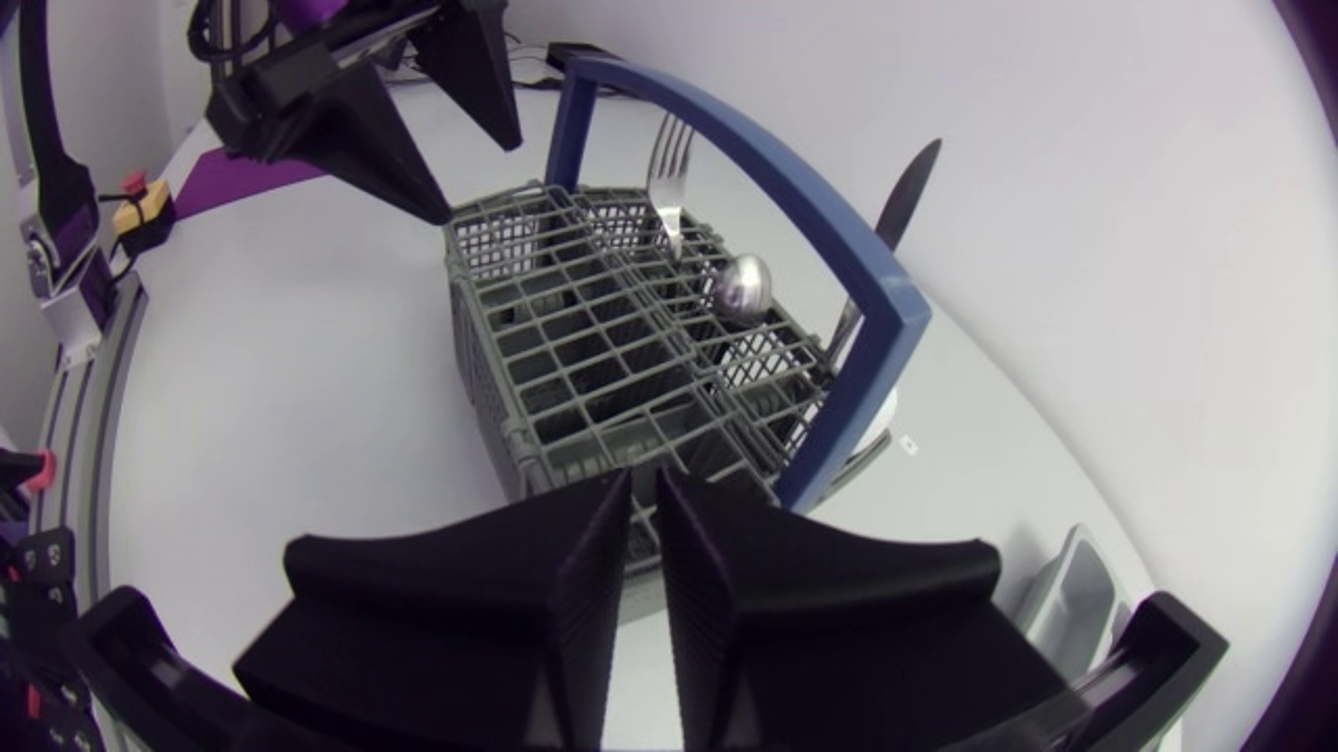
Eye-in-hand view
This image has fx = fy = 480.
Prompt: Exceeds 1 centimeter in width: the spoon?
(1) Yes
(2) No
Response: 1

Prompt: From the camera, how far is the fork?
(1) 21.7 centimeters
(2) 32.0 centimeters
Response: 1

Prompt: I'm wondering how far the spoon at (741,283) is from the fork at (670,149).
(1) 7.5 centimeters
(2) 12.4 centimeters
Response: 1

